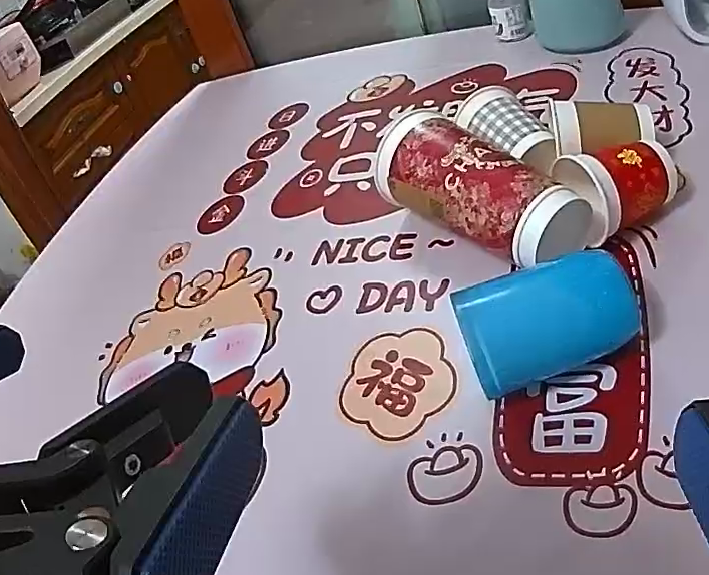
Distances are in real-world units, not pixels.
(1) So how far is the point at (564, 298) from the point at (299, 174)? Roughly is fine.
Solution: Approximately 0.40 meters.
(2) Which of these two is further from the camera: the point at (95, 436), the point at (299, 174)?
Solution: That would be the point at (299, 174).
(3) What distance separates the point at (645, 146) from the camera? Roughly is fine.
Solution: That's 0.41 meters.
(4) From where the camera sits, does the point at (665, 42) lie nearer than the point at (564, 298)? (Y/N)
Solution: N.
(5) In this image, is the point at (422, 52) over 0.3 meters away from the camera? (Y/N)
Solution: Y.
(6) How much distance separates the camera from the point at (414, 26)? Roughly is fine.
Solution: 0.91 meters.
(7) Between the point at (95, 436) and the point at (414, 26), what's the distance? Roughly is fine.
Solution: They're about 0.91 meters apart.
